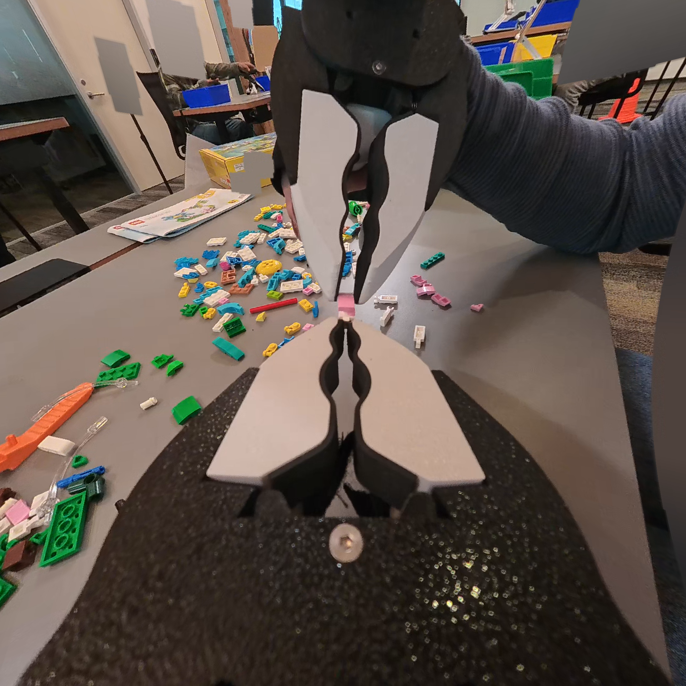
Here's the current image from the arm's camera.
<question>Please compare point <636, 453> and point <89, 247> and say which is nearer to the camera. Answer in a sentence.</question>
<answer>Pretty sure it's point <636, 453>.</answer>
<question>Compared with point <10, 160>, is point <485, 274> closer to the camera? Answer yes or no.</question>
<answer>yes</answer>
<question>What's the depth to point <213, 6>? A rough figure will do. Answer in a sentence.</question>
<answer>I'd estimate 3.66 meters.</answer>
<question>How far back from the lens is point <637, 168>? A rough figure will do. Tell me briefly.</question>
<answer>Somewhere near 0.23 meters.</answer>
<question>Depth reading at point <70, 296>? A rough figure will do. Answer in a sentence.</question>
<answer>The depth is 0.35 meters.</answer>
